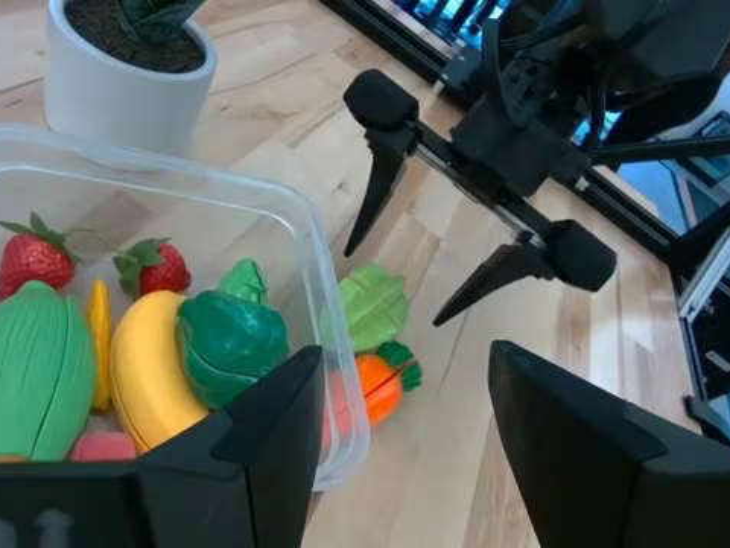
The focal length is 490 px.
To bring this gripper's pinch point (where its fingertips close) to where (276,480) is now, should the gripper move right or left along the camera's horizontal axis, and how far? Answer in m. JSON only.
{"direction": "left", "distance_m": 0.021}

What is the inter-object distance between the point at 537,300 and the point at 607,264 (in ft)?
0.65

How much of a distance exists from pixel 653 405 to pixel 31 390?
19.46 inches

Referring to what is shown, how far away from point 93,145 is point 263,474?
8.75 inches

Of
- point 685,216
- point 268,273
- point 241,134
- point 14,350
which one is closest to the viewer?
point 14,350

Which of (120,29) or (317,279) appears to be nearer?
(317,279)

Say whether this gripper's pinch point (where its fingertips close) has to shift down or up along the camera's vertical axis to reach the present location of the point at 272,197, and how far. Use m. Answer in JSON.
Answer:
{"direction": "up", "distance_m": 0.063}

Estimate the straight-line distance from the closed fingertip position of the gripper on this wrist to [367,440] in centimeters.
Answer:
11.3

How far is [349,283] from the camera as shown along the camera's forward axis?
0.32 metres

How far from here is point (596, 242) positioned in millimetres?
282

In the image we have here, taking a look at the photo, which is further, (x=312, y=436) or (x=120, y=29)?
(x=120, y=29)

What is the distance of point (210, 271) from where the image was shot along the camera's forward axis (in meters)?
0.30

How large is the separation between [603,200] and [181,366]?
640 mm

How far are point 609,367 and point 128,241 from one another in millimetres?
426

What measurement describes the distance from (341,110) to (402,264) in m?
0.20

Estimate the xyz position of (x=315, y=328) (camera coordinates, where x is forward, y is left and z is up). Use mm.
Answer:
(249, 25, -27)

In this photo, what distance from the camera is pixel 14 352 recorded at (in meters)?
0.18

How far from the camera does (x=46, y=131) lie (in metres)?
0.22

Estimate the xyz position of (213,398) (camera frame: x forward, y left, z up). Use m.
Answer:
(0.213, 0.066, -0.054)

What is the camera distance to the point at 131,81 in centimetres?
27.3

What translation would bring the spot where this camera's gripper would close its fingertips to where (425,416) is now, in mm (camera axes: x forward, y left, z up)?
(212, -30, -73)

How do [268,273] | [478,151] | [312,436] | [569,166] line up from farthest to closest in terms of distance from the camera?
[268,273]
[478,151]
[569,166]
[312,436]

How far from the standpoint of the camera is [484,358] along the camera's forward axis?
38.5 cm

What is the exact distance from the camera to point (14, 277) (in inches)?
8.71

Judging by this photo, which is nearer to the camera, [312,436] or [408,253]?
[312,436]

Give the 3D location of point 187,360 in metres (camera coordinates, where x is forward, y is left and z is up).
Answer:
(0.219, 0.079, -0.039)

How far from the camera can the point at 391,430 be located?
0.30 meters
